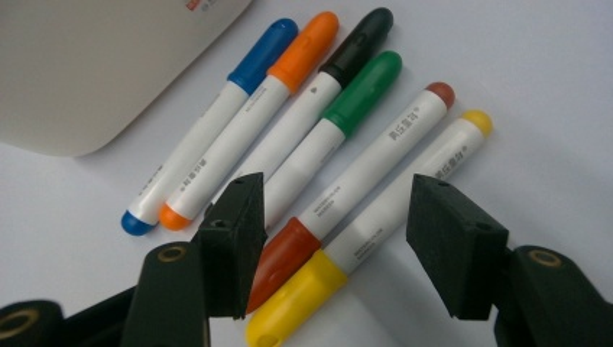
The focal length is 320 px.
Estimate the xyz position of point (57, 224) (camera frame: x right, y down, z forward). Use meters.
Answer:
(-0.139, 0.029, 0.174)

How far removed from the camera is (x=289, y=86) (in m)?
0.16

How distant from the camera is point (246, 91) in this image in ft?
0.52

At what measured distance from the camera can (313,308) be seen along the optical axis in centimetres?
12.6

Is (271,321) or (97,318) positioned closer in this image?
(97,318)

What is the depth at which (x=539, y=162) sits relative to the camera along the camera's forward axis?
13.5cm

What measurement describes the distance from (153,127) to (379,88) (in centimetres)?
12.6

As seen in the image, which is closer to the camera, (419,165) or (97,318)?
(97,318)

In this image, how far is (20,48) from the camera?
0.374 feet

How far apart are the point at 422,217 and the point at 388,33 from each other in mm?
107

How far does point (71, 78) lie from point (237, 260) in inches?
4.79

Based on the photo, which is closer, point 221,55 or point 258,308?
point 258,308

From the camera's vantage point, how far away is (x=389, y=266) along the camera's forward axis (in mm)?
135

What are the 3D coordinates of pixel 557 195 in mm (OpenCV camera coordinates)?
(105, 9, 130)

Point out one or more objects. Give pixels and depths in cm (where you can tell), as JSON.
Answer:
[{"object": "red marker", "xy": [376, 162], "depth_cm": 13.6}, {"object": "yellow marker", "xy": [411, 188]}]

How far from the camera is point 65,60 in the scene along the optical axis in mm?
127

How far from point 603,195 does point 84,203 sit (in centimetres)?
25.0

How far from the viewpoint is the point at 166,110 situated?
7.11 inches
